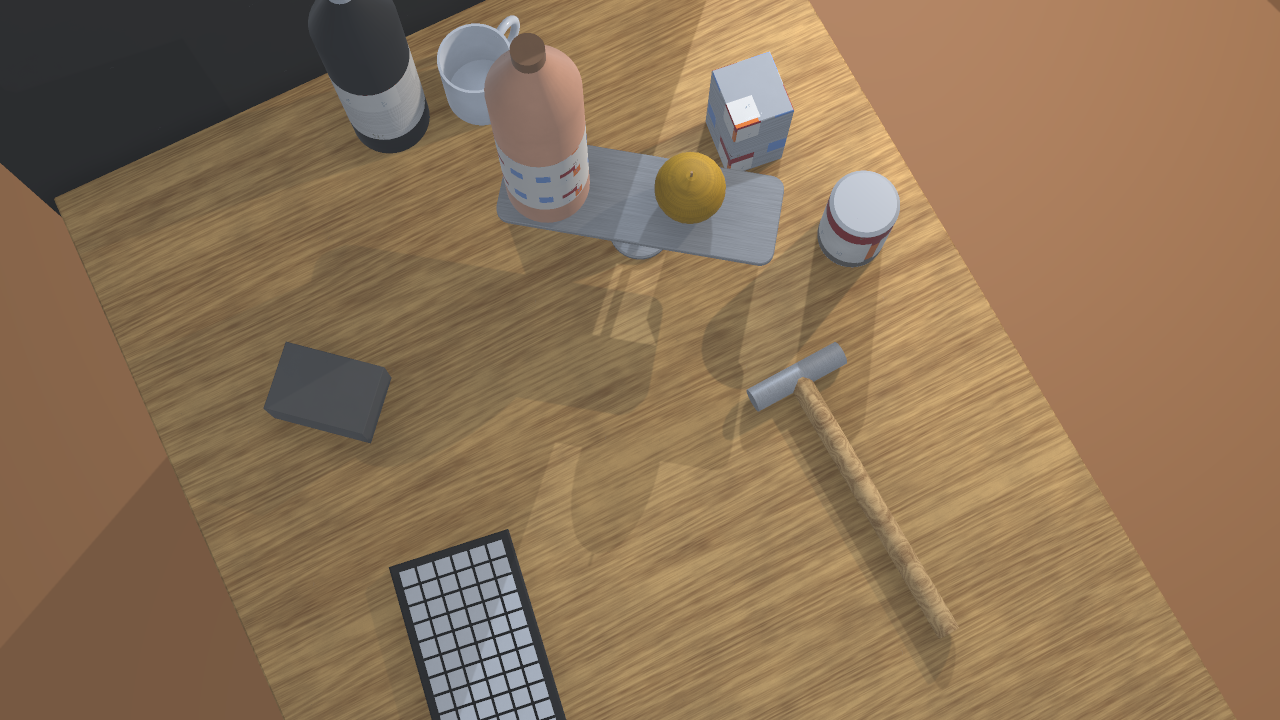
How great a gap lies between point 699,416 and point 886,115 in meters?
1.202

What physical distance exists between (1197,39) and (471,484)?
69.53 inches

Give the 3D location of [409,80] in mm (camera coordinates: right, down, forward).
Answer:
(-241, -292, 1510)

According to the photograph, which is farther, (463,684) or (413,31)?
(413,31)

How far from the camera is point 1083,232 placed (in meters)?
2.535

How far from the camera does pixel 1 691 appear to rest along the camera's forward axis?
2.333m

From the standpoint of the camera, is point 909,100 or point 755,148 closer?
point 755,148

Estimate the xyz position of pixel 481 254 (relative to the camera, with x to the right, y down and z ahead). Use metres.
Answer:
(-0.176, -0.117, 1.602)

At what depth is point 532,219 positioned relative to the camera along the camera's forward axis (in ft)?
4.927

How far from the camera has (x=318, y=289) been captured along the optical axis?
5.221 feet

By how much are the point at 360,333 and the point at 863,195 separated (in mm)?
562

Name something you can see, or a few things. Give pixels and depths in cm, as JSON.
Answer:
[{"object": "bottle", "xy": [539, 129], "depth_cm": 127.4}, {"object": "hammer", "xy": [854, 473], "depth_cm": 152.0}]

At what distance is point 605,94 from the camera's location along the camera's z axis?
5.413ft

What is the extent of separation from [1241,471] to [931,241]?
1120mm

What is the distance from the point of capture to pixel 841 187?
1.507 metres

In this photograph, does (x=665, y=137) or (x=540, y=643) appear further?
(x=665, y=137)

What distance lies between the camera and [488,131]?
1.638m

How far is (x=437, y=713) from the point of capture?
146.8 cm
